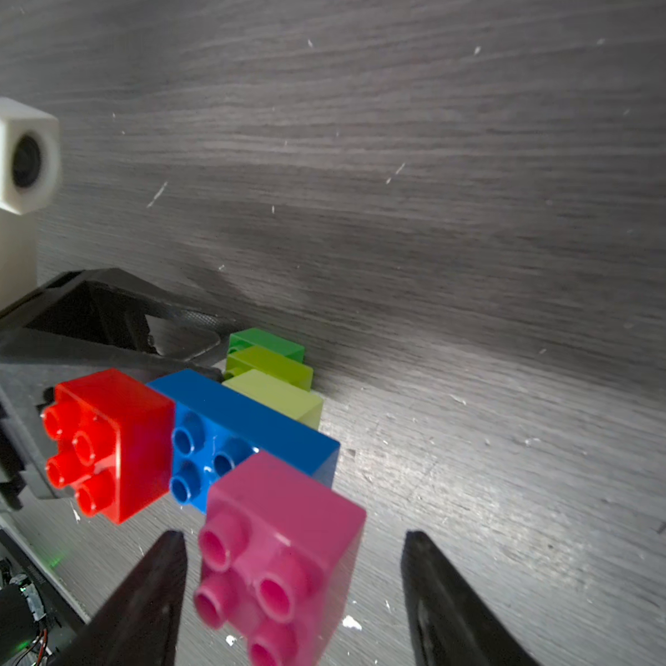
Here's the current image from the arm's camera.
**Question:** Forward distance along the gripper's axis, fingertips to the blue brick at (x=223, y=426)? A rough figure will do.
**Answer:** roughly 2 cm

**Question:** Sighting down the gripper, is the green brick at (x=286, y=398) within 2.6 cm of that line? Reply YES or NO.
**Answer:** YES

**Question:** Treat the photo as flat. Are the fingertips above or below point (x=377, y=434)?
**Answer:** below

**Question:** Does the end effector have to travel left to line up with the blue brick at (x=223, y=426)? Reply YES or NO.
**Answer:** YES

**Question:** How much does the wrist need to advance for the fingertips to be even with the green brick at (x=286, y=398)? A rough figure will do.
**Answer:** roughly 5 cm

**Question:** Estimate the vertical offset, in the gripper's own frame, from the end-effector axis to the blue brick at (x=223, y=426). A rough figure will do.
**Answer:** 2 cm up

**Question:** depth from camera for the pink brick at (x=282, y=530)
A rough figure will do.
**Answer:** roughly 8 cm

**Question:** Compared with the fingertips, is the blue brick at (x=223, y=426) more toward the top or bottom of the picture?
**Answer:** top

